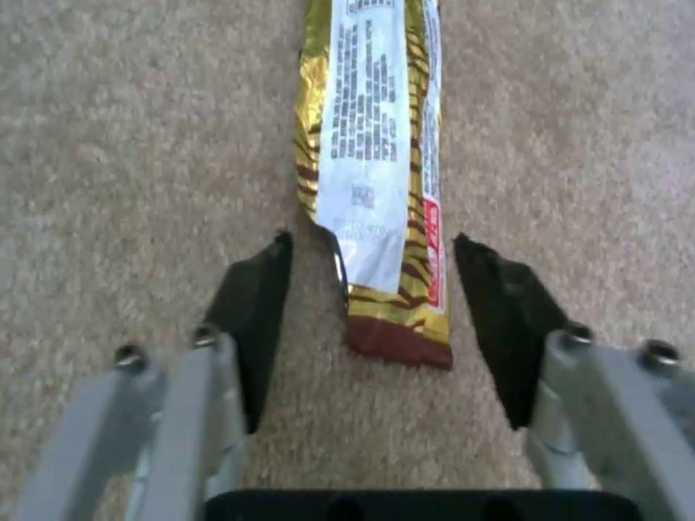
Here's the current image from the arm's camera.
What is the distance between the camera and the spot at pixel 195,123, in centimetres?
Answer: 13.2cm
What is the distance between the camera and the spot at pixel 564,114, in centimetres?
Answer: 19.5cm
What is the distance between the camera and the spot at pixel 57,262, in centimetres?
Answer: 10.9cm
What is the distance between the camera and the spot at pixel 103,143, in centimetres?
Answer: 12.1cm
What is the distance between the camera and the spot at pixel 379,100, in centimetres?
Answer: 14.0cm
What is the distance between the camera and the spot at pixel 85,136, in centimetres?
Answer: 12.0cm
